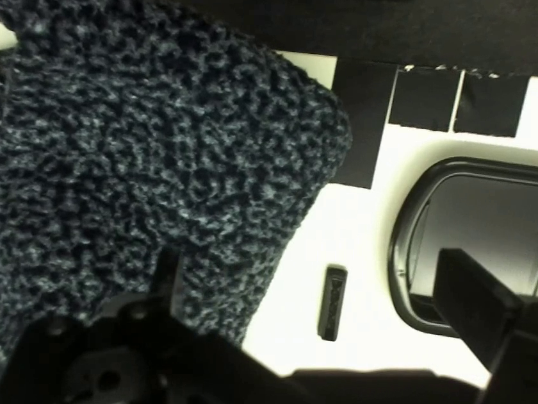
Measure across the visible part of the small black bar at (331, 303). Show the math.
Physical size ≈ 7.0 cm
Endpoints: (326, 340), (337, 266)
Apparent size = √((337 − 326)² + (340 − 266)²) = 75 px
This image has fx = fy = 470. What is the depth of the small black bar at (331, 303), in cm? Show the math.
Distance from the camera = focal length × physical size / apparent size = 470 × 7.0 / 75 = 43.9 cm
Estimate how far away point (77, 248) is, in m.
0.30
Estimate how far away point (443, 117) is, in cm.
37.9
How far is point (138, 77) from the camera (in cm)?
27.9
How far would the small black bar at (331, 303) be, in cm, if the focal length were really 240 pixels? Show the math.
Distance from the camera = focal length × physical size / apparent size = 240 × 7.0 / 75 = 22.4 cm
